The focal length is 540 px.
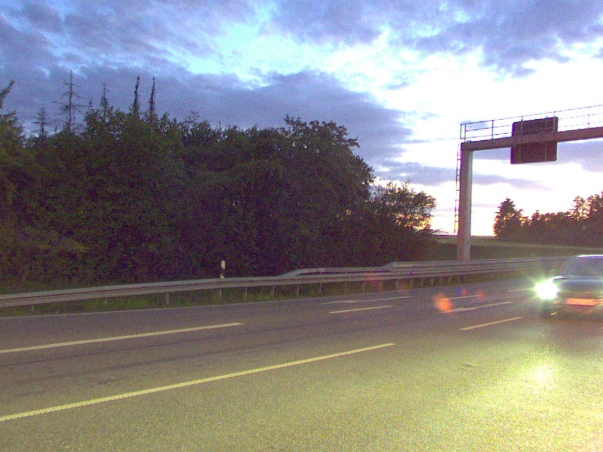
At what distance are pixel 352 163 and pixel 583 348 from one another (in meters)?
23.0

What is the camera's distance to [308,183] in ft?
84.2

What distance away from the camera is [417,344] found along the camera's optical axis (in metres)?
8.95

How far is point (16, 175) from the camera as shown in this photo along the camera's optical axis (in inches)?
666

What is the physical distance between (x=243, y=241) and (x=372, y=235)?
31.1 feet

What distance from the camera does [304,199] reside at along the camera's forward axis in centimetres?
2574

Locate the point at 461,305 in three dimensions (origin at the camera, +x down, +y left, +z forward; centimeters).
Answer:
(216, -441, 1578)

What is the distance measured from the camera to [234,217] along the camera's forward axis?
2234cm

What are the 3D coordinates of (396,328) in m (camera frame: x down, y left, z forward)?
(1.94, -1.82, 10.84)

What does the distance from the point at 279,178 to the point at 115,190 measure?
7749mm

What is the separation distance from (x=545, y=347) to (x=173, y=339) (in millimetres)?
5928

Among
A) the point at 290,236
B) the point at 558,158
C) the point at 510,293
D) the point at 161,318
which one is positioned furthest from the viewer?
the point at 558,158

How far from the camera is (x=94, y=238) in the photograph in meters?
18.2

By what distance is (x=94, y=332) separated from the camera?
954 cm

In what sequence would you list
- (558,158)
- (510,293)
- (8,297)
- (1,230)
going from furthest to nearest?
(558,158) > (510,293) > (1,230) > (8,297)

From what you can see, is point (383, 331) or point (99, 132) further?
point (99, 132)

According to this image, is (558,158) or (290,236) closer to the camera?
(290,236)

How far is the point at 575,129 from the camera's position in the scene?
96.3ft

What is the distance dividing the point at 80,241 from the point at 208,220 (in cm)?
526

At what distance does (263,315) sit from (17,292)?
27.2 ft

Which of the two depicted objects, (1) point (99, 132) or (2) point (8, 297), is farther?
(1) point (99, 132)

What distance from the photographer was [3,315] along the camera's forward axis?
11852 mm

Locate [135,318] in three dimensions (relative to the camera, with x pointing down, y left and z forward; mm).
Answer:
(2006, 3738, 11647)
